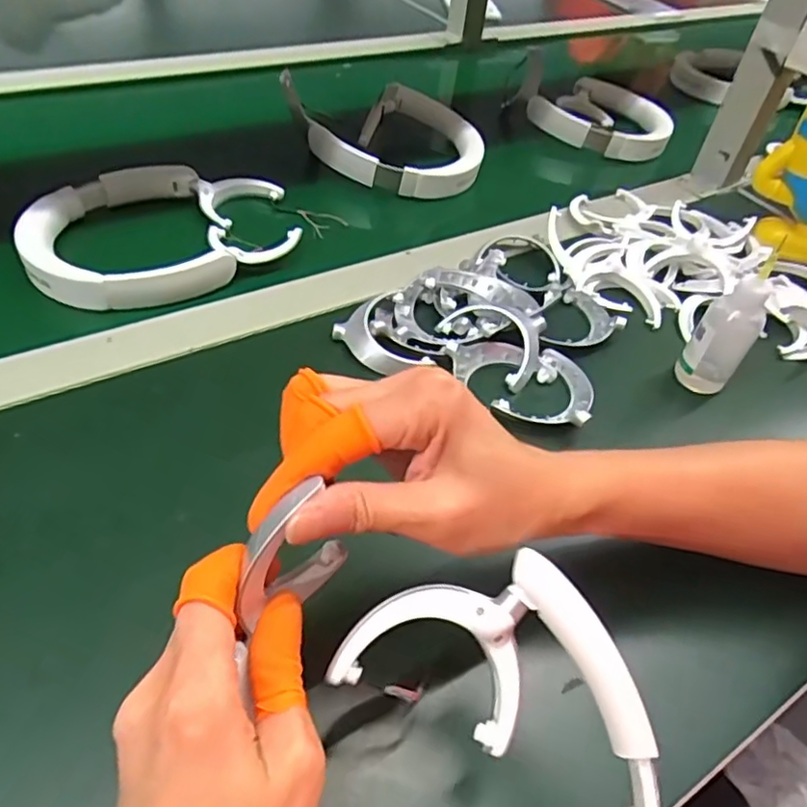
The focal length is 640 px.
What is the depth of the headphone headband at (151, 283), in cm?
48.9
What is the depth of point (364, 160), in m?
0.579
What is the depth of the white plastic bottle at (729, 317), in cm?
41.6
